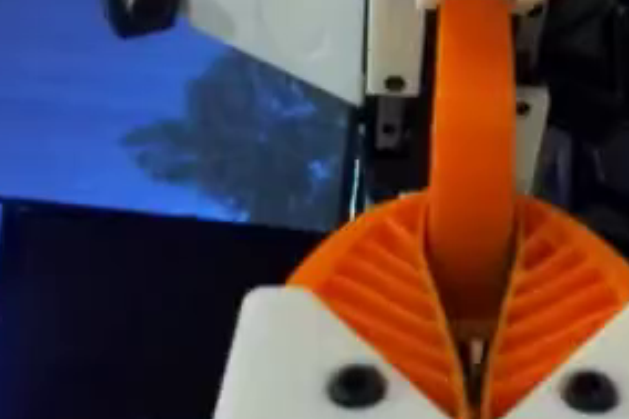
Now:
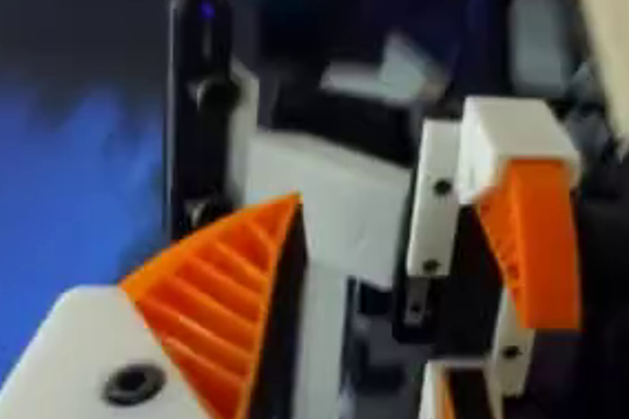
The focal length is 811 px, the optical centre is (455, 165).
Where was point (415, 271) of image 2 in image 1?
[376, 88]
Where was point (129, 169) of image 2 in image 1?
out of view
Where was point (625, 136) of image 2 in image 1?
out of view
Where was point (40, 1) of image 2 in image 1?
out of view
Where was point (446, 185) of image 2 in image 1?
out of view
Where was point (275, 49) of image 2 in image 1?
out of view
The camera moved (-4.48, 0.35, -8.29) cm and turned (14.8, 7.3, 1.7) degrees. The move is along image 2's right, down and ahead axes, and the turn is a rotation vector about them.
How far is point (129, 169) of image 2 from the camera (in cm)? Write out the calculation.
In image 1: out of view, so can't triangulate
Depth ≈ 270.0 cm
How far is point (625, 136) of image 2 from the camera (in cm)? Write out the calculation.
In image 1: out of view, so can't triangulate
Depth ≈ 64.9 cm
